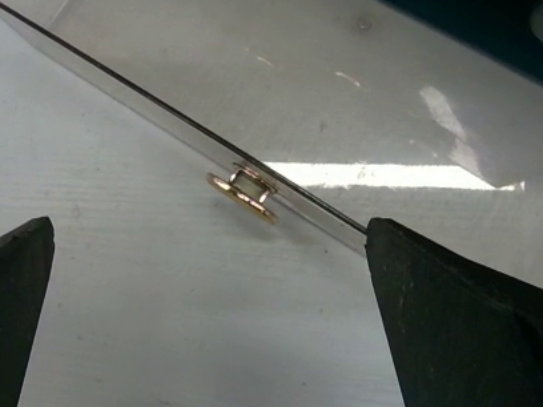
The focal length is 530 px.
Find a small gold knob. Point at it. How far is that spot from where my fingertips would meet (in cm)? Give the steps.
Where the fingertips would meet: at (205, 234), depth ≈ 14.9 cm
Small gold knob: at (246, 188), depth ≈ 24.5 cm
Ahead = object depth - fingertip depth = 24.5 - 14.9 = 9.6 cm
Right of the fingertips ≈ 1.8 cm
Down from the fingertips ≈ -0.7 cm
Distance = √(ahead² + right² + down²) = √(9.6² + 1.8² + (-0.7)²) = 9.8 cm
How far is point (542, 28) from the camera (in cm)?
28.4
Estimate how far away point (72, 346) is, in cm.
27.2
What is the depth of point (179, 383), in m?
0.263
